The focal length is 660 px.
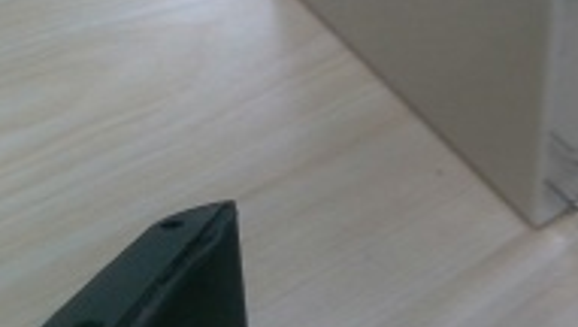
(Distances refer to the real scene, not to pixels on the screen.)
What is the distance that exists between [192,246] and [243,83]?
107 millimetres

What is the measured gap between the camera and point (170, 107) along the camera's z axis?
0.597ft

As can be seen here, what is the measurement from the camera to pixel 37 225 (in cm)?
15.9

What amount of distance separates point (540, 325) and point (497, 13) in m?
0.068

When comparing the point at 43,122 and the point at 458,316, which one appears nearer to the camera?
the point at 458,316

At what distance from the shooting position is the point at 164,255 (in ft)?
0.268

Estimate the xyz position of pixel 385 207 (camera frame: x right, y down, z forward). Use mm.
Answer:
(24, 11, 158)

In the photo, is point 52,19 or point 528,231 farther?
point 52,19

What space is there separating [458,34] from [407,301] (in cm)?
6.1

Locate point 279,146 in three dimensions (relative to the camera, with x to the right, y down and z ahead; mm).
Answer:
(-2, -4, 172)

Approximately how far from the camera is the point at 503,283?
0.143 m

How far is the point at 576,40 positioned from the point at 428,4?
7.2cm

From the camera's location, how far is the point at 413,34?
161 millimetres

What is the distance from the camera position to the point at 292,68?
191 millimetres

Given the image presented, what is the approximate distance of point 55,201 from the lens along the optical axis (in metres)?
0.163

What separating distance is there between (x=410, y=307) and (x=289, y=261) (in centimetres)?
2.9

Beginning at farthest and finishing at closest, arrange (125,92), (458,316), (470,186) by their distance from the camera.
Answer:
(125,92)
(470,186)
(458,316)

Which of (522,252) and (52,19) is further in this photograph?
(52,19)

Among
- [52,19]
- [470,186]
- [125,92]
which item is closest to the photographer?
[470,186]

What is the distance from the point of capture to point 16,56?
19.6 centimetres

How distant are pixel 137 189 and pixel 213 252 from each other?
0.083 m

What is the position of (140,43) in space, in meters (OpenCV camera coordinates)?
(-0.040, -0.034, 0.198)

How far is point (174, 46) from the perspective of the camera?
19.7cm
